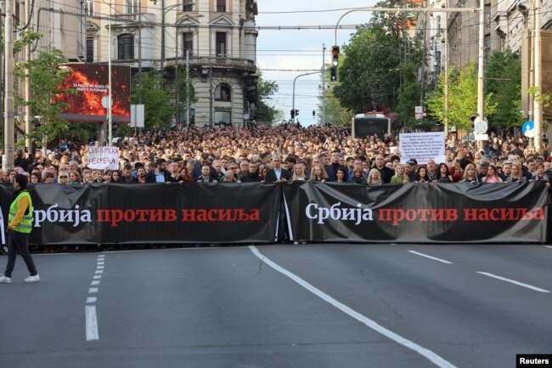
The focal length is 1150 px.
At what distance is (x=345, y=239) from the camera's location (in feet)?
77.9

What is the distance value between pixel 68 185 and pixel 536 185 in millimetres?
9605

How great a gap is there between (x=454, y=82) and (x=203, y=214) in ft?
171

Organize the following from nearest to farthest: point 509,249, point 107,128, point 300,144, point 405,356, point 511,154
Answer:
point 405,356, point 509,249, point 511,154, point 300,144, point 107,128

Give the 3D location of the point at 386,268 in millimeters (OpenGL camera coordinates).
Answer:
(1720, -1318, -17906)

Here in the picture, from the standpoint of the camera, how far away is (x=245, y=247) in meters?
23.2

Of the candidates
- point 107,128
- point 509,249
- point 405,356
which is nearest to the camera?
point 405,356

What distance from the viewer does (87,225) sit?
927 inches

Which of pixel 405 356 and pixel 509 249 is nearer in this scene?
pixel 405 356

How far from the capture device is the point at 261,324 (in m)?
11.7

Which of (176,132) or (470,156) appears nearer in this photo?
(470,156)

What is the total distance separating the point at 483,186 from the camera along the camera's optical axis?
23.9 m

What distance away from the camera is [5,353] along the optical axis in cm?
1033

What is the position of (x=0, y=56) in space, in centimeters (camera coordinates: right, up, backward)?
(-857, 396, -3588)

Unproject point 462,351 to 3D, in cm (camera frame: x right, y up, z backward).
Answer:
(159, -142, -981)

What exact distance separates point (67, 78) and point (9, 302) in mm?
45846

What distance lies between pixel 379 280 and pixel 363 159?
1142 cm

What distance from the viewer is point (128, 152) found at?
41.0m

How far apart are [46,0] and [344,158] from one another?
46391mm

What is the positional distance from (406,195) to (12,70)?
1257 centimetres

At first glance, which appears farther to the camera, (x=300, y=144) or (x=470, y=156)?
(x=300, y=144)

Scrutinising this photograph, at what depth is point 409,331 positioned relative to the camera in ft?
36.3

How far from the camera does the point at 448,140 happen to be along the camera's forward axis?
5316 cm
